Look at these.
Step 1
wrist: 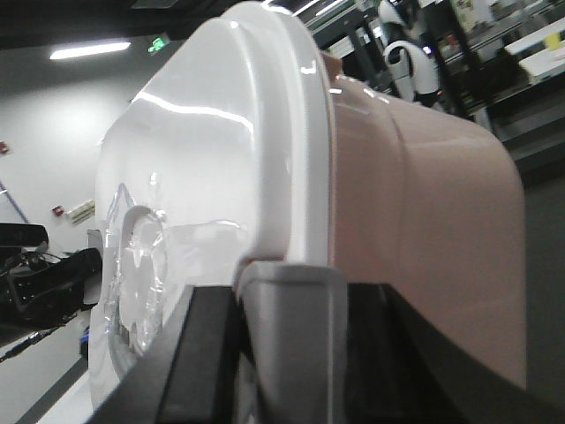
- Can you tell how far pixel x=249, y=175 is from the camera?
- 5.2 inches from the camera.
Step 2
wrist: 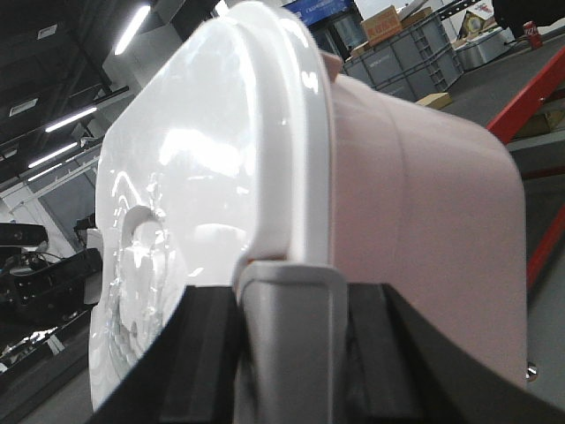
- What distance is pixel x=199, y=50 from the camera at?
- 6.3 inches from the camera.
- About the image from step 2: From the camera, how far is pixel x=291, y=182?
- Approximately 4.7 inches.
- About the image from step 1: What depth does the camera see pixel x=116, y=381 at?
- About 8.8 inches from the camera.
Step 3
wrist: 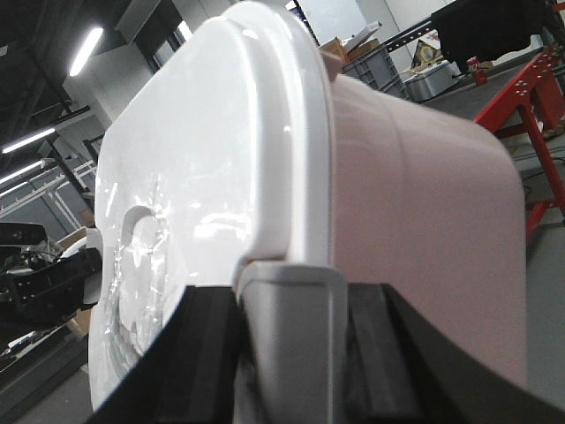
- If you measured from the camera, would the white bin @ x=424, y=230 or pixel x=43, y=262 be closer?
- The nearer one is the white bin @ x=424, y=230.
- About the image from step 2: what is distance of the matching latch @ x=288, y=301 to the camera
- About 3.8 inches from the camera.
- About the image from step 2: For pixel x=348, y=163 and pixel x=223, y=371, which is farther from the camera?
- Pixel x=348, y=163 is further.
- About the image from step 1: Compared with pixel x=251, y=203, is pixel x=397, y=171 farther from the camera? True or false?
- true
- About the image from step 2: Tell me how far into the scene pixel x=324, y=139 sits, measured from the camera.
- Roughly 4.7 inches from the viewpoint.
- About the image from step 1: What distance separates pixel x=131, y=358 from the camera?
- Close to 8.4 inches.
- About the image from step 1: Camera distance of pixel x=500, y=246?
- 7.8 inches.
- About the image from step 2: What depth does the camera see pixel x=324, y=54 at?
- The depth is 5.3 inches.
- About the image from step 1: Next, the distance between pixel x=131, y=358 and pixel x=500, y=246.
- 7.1 inches or so.
